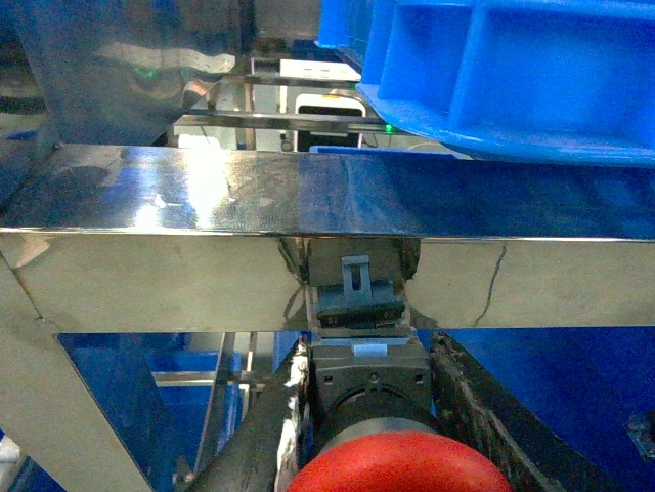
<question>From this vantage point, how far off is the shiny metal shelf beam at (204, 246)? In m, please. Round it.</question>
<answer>0.11 m</answer>
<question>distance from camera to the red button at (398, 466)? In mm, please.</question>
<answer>61 mm</answer>
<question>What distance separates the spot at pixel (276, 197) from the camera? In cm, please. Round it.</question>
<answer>12 cm</answer>
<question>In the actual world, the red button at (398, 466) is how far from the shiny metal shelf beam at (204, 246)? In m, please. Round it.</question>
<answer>0.07 m</answer>
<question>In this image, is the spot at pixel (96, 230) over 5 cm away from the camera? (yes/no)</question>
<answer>yes</answer>
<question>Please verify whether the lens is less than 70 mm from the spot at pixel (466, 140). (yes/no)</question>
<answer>no</answer>
